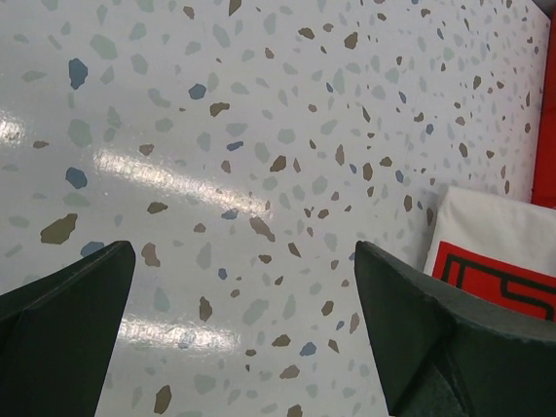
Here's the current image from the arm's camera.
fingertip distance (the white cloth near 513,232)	38.3 cm
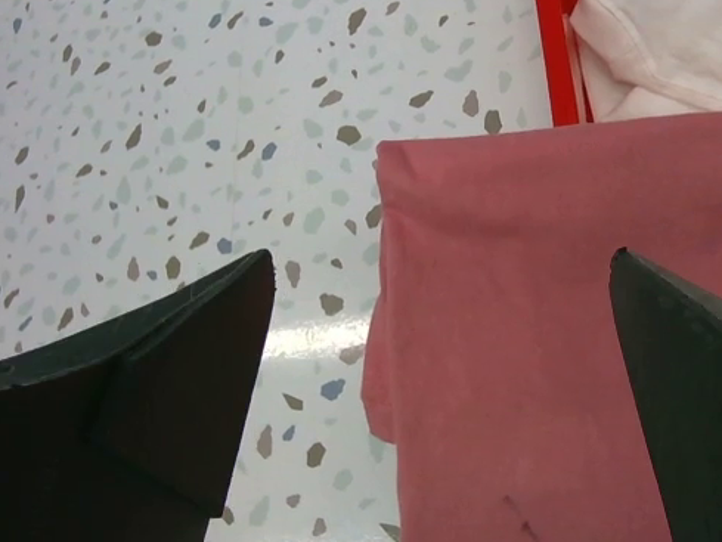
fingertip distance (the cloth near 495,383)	15.0 cm
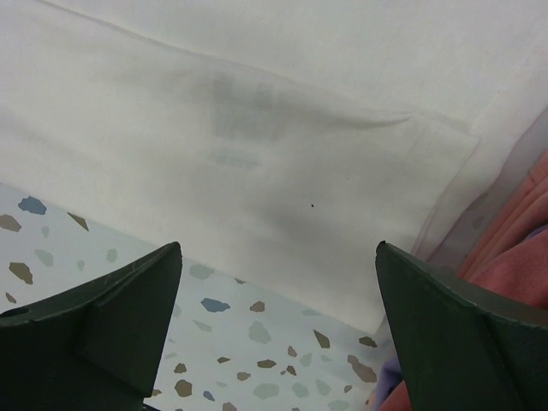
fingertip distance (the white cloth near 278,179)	5.7 cm
